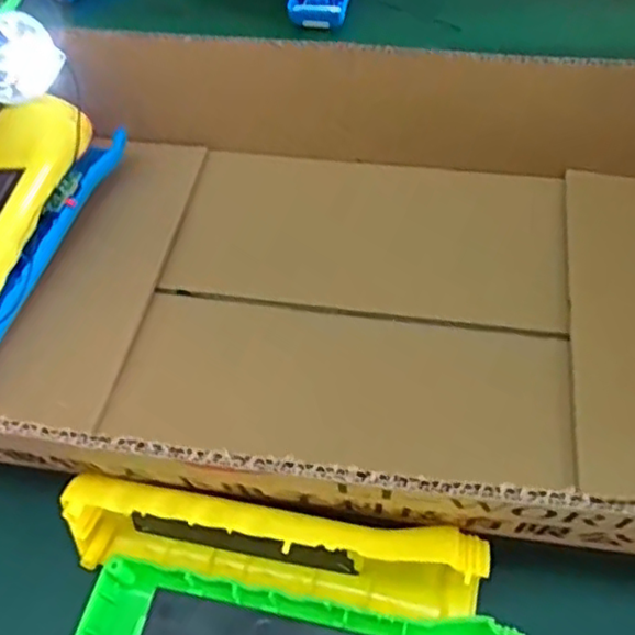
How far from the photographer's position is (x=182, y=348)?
346mm

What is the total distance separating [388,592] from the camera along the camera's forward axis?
276 millimetres

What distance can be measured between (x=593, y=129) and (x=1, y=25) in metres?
0.298

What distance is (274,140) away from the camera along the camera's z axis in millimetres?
398

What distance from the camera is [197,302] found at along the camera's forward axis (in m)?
0.360

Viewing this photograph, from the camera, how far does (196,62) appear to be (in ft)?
1.190

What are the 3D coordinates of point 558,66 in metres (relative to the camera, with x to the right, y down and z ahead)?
(0.115, -0.119, 0.327)

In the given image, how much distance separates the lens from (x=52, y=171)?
1.149 ft

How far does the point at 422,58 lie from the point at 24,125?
19.9 cm

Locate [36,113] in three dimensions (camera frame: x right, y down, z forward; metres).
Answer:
(-0.140, -0.102, 0.351)

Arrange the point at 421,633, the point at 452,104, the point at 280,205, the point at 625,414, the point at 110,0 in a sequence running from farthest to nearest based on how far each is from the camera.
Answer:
the point at 110,0, the point at 280,205, the point at 452,104, the point at 625,414, the point at 421,633

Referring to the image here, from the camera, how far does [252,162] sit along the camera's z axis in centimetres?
40.4

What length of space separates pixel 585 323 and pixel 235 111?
214mm

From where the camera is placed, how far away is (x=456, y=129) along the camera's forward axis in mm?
363

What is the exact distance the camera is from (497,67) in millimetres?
334

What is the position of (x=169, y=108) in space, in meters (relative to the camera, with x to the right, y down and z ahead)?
(-0.081, -0.115, 0.385)

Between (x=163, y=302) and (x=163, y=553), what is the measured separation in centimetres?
12.2

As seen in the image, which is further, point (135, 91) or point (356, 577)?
point (135, 91)

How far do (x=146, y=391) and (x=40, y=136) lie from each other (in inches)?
5.44

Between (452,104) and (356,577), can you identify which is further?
(452,104)

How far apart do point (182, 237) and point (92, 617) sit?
18.5cm

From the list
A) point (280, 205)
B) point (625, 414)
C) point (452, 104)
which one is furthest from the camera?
point (280, 205)

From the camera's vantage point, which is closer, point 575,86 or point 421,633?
point 421,633
